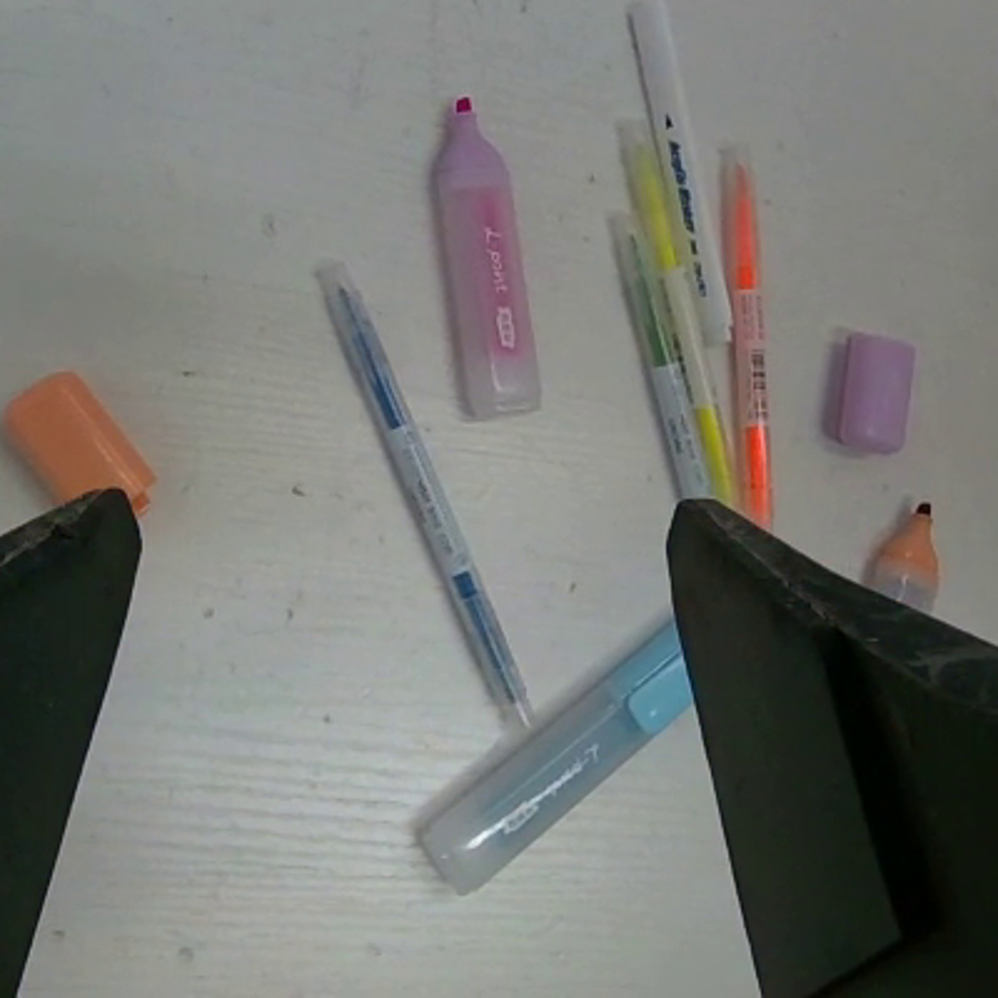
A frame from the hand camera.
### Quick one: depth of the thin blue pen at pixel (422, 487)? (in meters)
From the viewpoint of this photo, the thin blue pen at pixel (422, 487) is 0.302 m away.

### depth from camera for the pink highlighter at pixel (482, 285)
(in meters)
From the lens, the pink highlighter at pixel (482, 285) is about 0.305 m away.

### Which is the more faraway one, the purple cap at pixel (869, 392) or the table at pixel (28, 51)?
Between the purple cap at pixel (869, 392) and the table at pixel (28, 51), the one lying at greater depth is the purple cap.

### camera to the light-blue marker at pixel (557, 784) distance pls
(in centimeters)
The light-blue marker at pixel (557, 784) lies at roughly 29.7 cm from the camera.

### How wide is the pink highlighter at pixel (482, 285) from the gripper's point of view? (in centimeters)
The pink highlighter at pixel (482, 285) is roughly 2.5 cm across.

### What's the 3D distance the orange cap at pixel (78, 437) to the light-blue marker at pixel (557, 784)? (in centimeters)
The orange cap at pixel (78, 437) and the light-blue marker at pixel (557, 784) are 17.4 cm apart.

